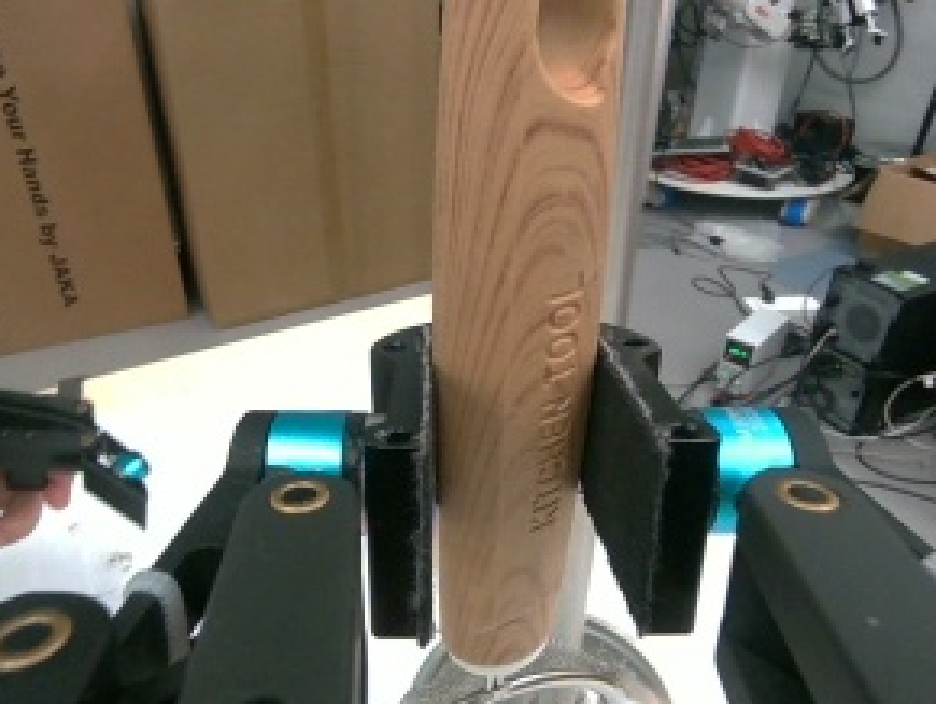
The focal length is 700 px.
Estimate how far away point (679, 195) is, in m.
3.017
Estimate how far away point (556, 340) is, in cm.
9.0
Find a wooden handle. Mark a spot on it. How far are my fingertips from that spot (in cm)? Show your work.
Where the fingertips would meet: at (491, 398), depth: about 11.2 cm
Wooden handle: at (518, 450), depth: about 9.6 cm
Ahead = object depth - fingertip depth = 9.6 - 11.2 = -1.6 cm
Right of the fingertips: about 0.2 cm
Down from the fingertips: about 0.6 cm
Distance = sqrt(ahead^2 + right^2 + down^2) = sqrt((-1.6)^2 + 0.2^2 + 0.6^2) = 1.7 cm
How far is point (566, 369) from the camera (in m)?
0.093
